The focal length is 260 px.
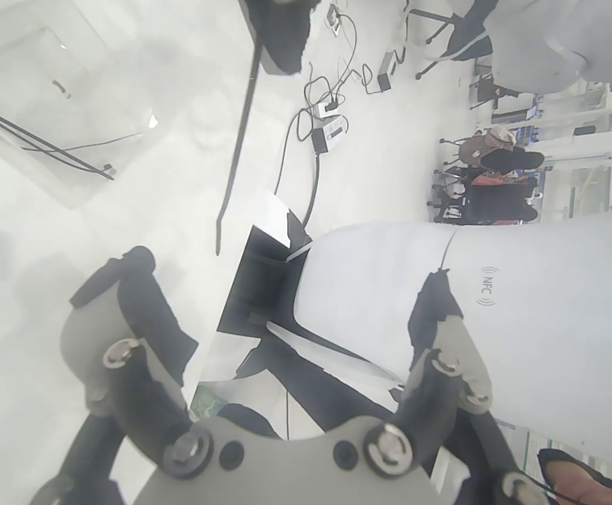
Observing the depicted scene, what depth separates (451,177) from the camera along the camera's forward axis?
3648mm

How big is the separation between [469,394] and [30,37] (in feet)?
1.061

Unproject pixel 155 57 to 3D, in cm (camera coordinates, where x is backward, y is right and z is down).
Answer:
(-25.0, -14.0, -17.9)

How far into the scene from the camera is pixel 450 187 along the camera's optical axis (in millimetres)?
3634

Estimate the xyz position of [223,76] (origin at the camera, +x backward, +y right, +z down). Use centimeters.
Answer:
(-30.8, -9.4, -19.8)

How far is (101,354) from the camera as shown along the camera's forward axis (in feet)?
0.232

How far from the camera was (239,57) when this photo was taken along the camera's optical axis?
12.73 inches

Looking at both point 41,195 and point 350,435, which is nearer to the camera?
point 350,435

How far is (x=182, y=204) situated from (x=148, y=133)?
0.070 m

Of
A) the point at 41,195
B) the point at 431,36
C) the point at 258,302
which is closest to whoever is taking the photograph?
the point at 41,195

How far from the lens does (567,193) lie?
3892 mm

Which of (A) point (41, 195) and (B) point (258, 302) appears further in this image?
(B) point (258, 302)

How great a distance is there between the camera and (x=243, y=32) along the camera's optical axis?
1.069 ft

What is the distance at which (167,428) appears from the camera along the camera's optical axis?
2.40 inches

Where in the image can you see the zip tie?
(242,132)

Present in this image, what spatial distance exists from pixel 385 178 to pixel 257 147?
7.253ft

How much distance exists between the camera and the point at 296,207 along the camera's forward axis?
1.487 metres
